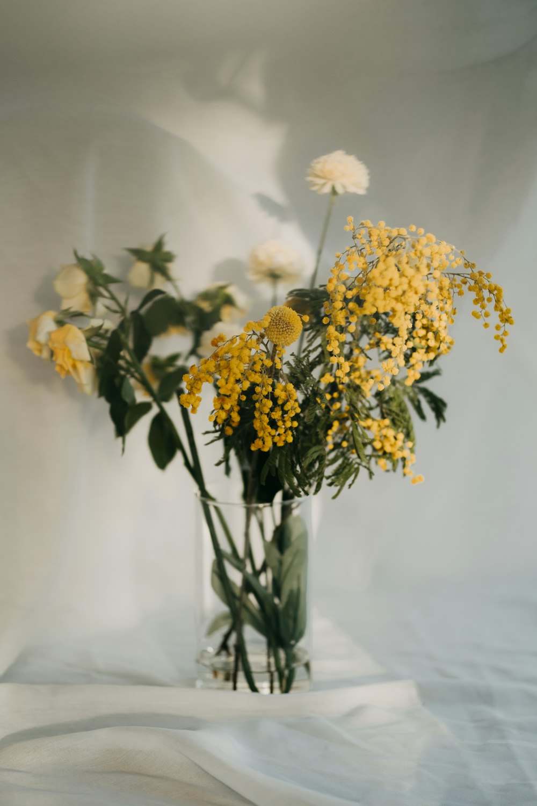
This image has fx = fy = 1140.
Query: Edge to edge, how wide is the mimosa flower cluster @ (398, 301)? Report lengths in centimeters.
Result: The mimosa flower cluster @ (398, 301) has a width of 13.4 centimeters.
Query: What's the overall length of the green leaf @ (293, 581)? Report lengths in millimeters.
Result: From one end to the other, the green leaf @ (293, 581) is roughly 121 millimeters.
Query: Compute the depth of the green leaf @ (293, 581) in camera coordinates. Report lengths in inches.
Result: The depth of the green leaf @ (293, 581) is 42.1 inches.
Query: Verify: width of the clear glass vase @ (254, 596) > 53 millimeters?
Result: Yes.
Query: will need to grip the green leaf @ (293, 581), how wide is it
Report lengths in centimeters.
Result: The true width of the green leaf @ (293, 581) is 2.4 centimeters.
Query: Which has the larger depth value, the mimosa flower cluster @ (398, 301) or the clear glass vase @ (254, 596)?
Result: Given the mimosa flower cluster @ (398, 301) and the clear glass vase @ (254, 596), the farther one from the lens is the clear glass vase.
